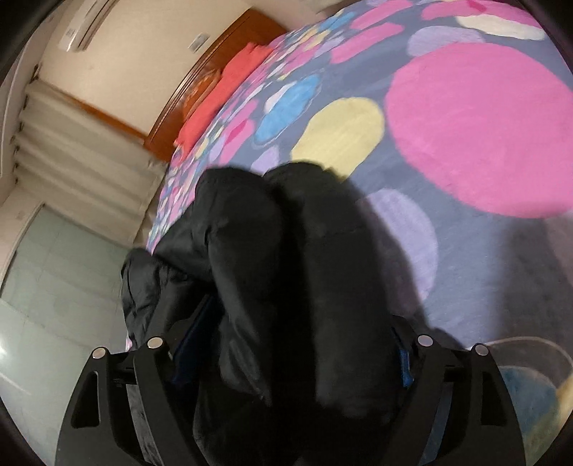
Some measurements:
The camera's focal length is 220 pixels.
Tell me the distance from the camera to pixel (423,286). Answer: The distance from the camera to pixel (423,286) is 8.3cm.
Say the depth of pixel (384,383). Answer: The scene depth at pixel (384,383) is 6.0cm.
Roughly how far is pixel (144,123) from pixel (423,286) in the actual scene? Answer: The Euclidean distance from pixel (144,123) to pixel (423,286) measures 208.3cm.
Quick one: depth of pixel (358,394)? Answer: The camera is separated from pixel (358,394) by 5.9cm.
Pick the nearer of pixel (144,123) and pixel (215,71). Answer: Of the two, pixel (144,123) and pixel (215,71), the one nearest the camera is pixel (215,71).
